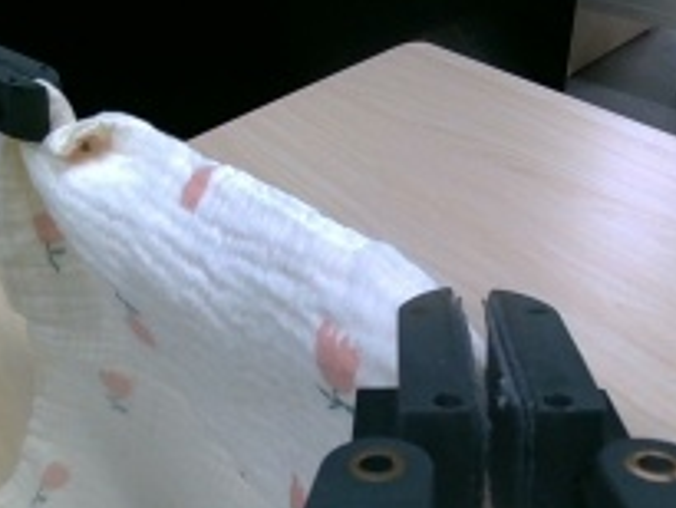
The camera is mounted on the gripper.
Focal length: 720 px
The point at (502, 28) and the point at (667, 265) differ in depth, and the closer of them is the point at (667, 265).
Of the two, the point at (456, 163) and the point at (394, 430), the one nearest the camera is the point at (394, 430).
The image puts the point at (463, 499) at a depth of 75 mm.
The distance between the lens and the point at (394, 202) is 538 mm.
